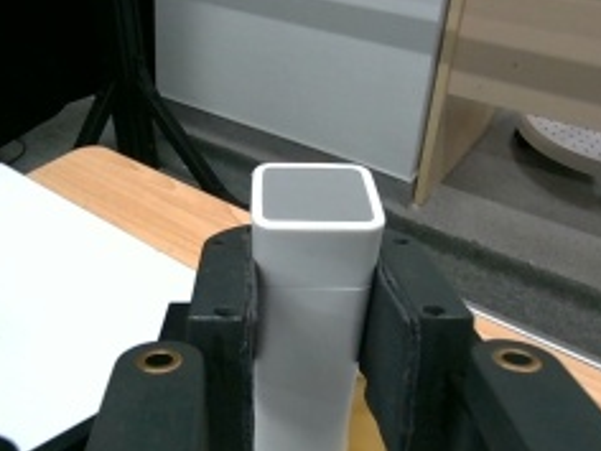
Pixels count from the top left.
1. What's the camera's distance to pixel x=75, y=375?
304 mm.
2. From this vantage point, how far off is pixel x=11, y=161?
1705 mm.
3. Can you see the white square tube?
Yes.
